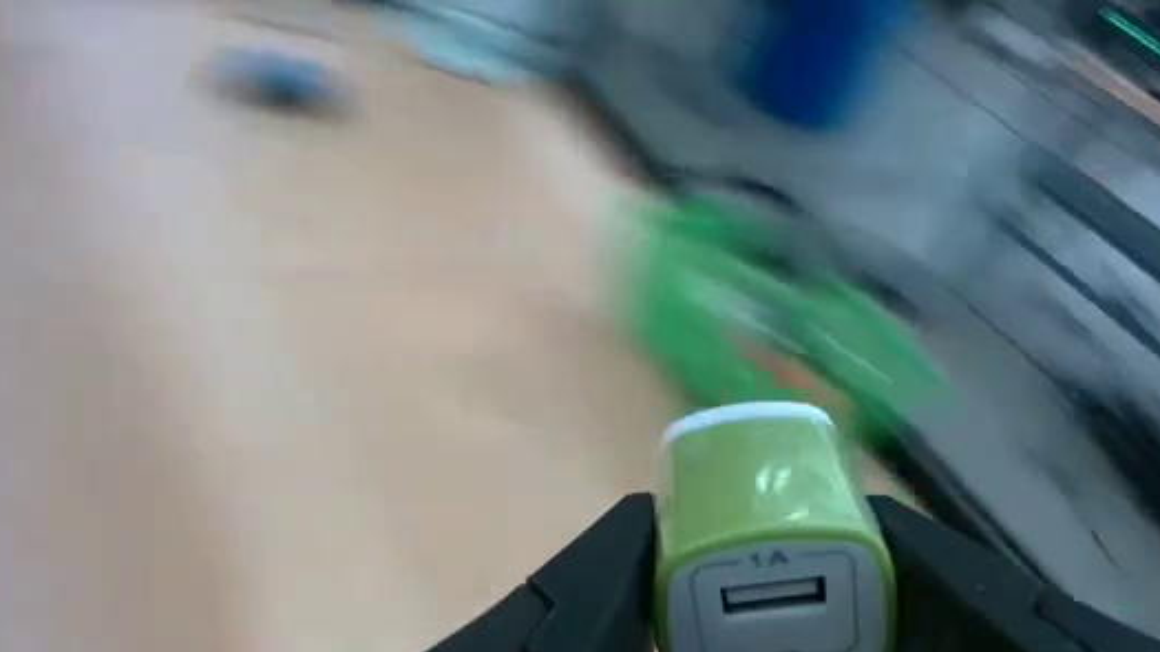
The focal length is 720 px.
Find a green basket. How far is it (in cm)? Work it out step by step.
Pixel: (745, 323)
Edges: (635, 228), (887, 433)
Size in pixels = sqrt((887 - 635)**2 + (433 - 228)**2) = 325 px
True size ~ 17.0 cm
Depth = focal length * true size / size in pixels = 720 * 17.0 / 325 = 37.7 cm
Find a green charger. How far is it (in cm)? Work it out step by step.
Pixel: (776, 582)
Edges: (657, 559), (889, 559)
Size in pixels = 889 - 657 = 232 px
True size ~ 2.6 cm
Depth = focal length * true size / size in pixels = 720 * 2.6 / 232 = 8.1 cm
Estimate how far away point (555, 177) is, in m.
0.471
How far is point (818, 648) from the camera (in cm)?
8.2
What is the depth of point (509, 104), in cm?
51.4
